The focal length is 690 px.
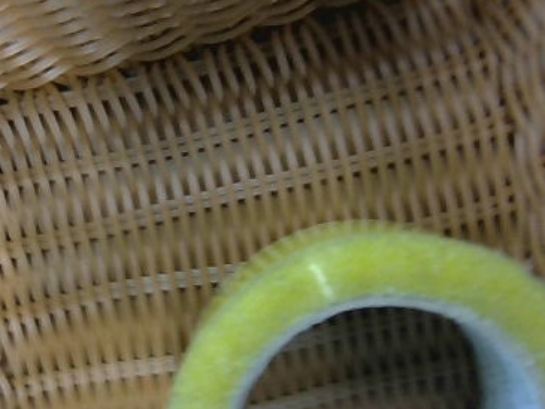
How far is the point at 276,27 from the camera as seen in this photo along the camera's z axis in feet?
0.800

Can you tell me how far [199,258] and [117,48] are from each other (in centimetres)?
7.9

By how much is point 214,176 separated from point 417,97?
0.076 m

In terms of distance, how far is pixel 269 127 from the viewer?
0.804 feet

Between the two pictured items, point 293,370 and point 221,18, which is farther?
point 293,370

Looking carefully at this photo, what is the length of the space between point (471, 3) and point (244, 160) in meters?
0.095

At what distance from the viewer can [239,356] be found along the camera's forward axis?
0.193 meters

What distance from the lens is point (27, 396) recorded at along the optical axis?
0.249 meters

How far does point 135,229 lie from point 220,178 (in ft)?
0.118

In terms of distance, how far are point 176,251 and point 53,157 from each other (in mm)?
56

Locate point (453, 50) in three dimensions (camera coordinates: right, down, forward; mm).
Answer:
(63, -54, 248)

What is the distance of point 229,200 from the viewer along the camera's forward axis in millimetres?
246

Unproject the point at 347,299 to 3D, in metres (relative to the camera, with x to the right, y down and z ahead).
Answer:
(0.020, 0.026, 0.192)

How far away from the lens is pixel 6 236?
245 mm

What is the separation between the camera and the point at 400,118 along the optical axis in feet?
0.810

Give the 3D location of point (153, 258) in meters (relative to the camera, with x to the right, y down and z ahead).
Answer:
(-0.043, 0.020, 0.247)

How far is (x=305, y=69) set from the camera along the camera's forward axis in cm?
24.5

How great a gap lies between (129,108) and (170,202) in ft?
0.121

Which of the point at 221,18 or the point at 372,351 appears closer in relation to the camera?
the point at 221,18

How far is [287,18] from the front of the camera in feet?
0.792
